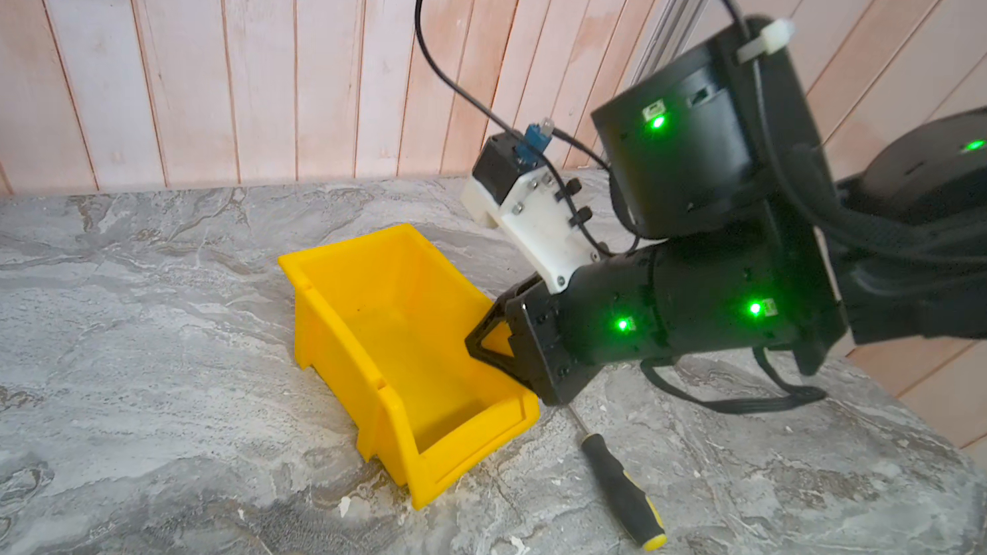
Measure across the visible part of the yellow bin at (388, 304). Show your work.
True size: about 18.2 cm
Edge pixels: (334, 244), (481, 459)
Size in pixels = sqrt((481 - 334)^2 + (459 - 244)^2) = 260 px
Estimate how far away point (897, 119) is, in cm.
51.8
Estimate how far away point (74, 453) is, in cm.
27.6
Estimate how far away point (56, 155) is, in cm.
44.3
